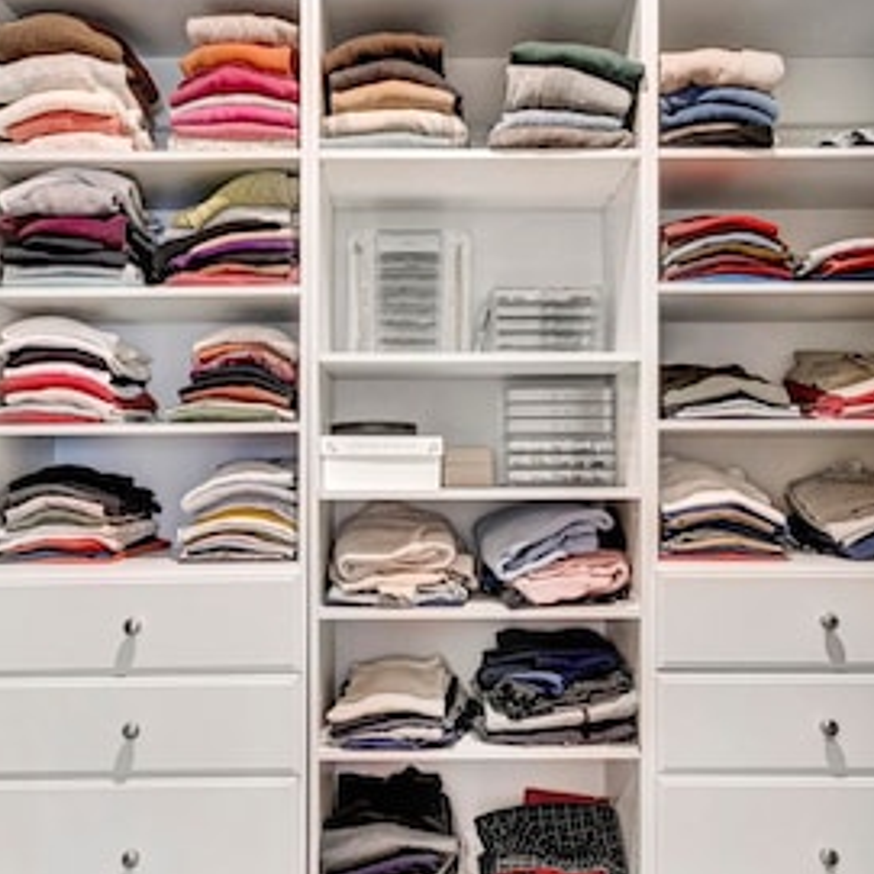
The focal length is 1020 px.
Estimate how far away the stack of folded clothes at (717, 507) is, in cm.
197.7
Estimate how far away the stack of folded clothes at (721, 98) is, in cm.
196.0
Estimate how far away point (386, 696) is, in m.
1.96
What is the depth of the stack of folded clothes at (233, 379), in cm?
197.3
